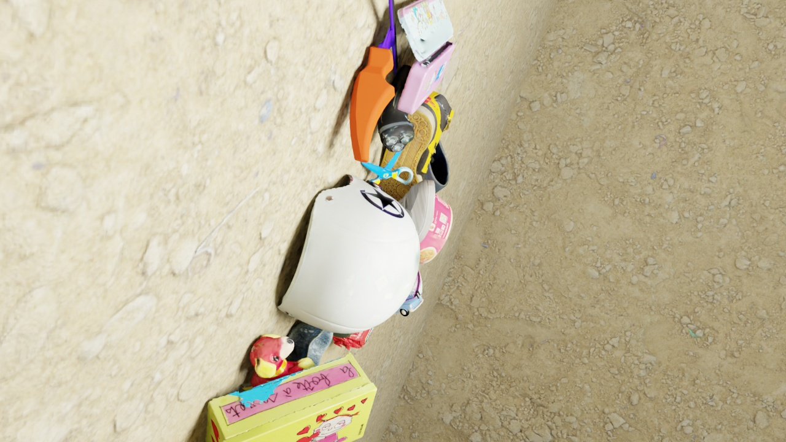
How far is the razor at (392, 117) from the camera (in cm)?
88.4
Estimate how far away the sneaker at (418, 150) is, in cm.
102.9
